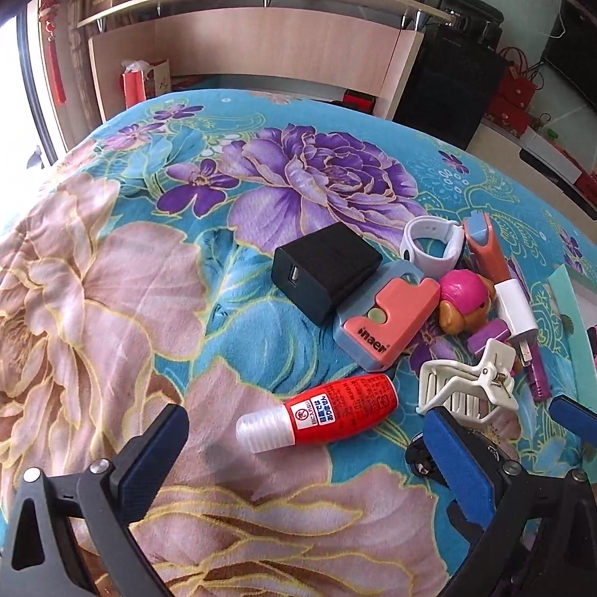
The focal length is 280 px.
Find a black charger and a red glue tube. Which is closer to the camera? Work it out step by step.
Black charger: at (320, 268), depth ≈ 14.1 cm
Red glue tube: at (333, 411), depth ≈ 12.0 cm
Comparison: 12.0 < 14.1
Answer: red glue tube
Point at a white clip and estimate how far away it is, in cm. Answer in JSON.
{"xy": [475, 392], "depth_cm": 11.8}
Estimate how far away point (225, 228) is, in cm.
18.0
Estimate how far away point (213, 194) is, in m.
0.193
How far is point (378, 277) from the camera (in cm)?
16.0
